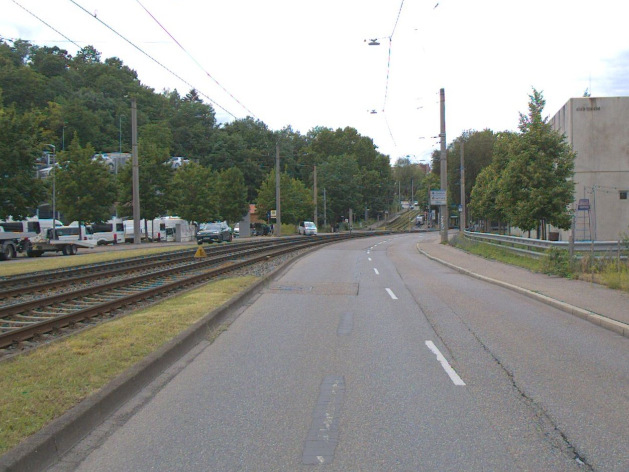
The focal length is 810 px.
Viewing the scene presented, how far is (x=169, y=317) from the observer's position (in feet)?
38.7

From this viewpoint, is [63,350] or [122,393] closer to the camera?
[122,393]

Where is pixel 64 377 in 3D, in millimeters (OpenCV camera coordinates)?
(-2191, 1183, 7249)

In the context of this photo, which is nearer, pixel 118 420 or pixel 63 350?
pixel 118 420

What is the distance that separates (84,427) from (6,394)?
4.22 ft

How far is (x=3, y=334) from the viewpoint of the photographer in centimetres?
1214

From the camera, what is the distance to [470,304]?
15.9 meters

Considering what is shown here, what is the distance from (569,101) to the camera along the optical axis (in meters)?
41.5

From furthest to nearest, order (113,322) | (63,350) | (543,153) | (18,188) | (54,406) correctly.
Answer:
1. (18,188)
2. (543,153)
3. (113,322)
4. (63,350)
5. (54,406)

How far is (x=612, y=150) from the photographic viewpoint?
41.1 m

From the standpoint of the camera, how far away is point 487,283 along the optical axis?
2189 cm

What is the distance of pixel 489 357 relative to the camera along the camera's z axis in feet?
31.6

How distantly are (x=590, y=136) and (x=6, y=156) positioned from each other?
3230 centimetres

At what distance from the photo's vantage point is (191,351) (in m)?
9.73

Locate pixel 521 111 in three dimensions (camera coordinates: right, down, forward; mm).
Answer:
(9467, -5406, 36652)

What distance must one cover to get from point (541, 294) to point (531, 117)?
2116 centimetres

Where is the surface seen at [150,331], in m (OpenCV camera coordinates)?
(-2.08, 1.16, 10.48)

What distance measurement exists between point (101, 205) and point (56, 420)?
189 feet

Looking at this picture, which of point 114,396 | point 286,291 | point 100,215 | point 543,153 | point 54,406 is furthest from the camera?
point 100,215

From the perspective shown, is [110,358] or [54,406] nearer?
[54,406]

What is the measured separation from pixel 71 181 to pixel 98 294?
42.6m

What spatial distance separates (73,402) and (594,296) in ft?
42.3

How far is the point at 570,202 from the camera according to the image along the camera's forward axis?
35.8 meters
